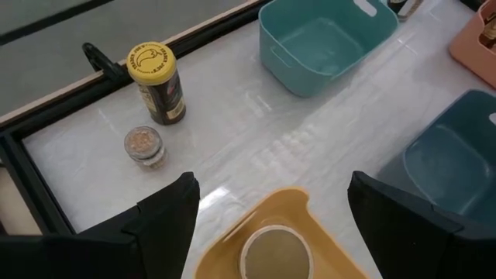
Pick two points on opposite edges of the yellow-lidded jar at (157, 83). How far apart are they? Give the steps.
Physical span ~ 4.8 cm
Edges: (140, 92), (178, 73)
Span in pixels = sqrt((178 - 140)**2 + (92 - 73)**2) = 42 px
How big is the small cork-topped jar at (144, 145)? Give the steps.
Physical span ~ 5.7 cm
Edges: (135, 127), (155, 168)
Span in pixels = sqrt((155 - 135)**2 + (168 - 127)**2) = 46 px
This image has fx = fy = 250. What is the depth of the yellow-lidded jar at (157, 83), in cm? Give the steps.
Depth = focal length * physical span / span in pixels = 250 * 4.8 / 42 = 28.6 cm
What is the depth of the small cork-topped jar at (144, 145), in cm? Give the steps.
Depth = focal length * physical span / span in pixels = 250 * 5.7 / 46 = 31.0 cm
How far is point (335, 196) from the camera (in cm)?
34.2
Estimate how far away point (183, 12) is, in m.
1.599
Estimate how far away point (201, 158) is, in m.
0.340
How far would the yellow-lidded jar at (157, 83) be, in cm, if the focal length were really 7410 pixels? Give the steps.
Depth = focal length * physical span / span in pixels = 7410 * 4.8 / 42 = 846.9 cm
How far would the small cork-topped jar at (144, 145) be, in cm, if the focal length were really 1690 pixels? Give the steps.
Depth = focal length * physical span / span in pixels = 1690 * 5.7 / 46 = 209.4 cm
